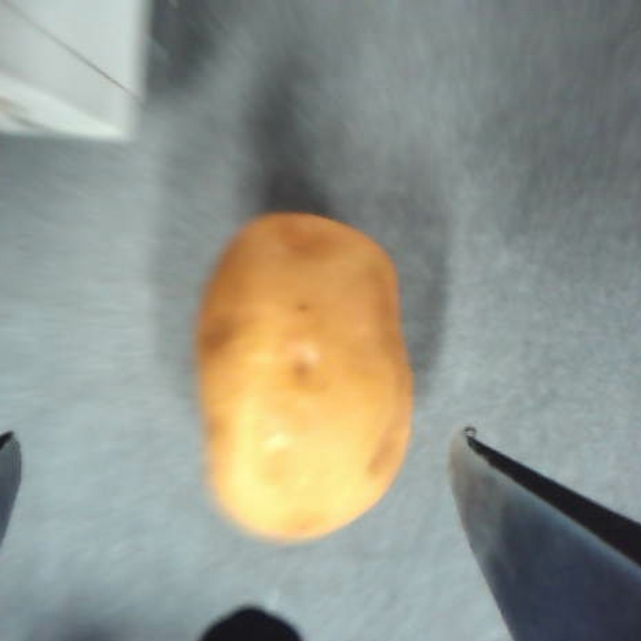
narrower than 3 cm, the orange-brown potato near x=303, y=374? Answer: No.
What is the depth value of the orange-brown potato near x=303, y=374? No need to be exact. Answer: Somewhere near 15 cm.
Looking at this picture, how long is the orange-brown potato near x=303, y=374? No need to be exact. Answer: Around 9 cm long.
